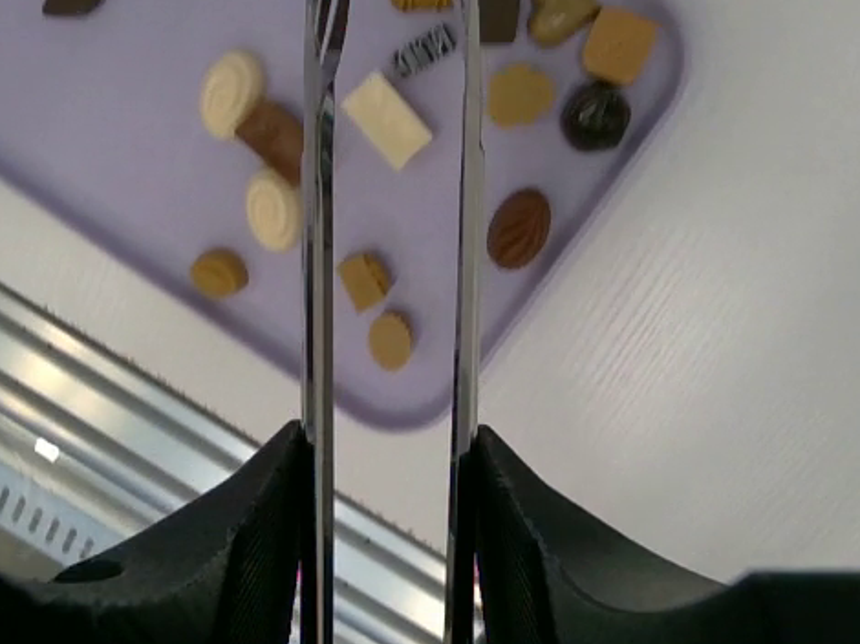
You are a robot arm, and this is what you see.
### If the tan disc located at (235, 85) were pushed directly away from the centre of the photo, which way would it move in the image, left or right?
left

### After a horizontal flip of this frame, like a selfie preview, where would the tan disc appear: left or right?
right

